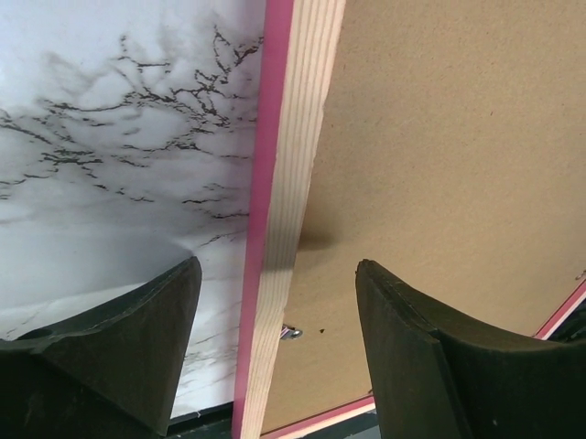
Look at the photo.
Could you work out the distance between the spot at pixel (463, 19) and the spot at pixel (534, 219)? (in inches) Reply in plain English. The distance separating the spot at pixel (463, 19) and the spot at pixel (534, 219) is roughly 6.3 inches.
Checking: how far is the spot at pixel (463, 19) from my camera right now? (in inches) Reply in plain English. The camera sees the spot at pixel (463, 19) at a depth of 4.9 inches.
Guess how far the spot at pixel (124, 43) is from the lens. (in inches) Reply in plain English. The distance between the camera and the spot at pixel (124, 43) comes out to 3.7 inches.
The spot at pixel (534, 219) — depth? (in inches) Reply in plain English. The distance between the lens and the spot at pixel (534, 219) is 9.1 inches.
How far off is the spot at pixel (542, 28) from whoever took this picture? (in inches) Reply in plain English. Measured from the camera, the spot at pixel (542, 28) is 5.5 inches away.
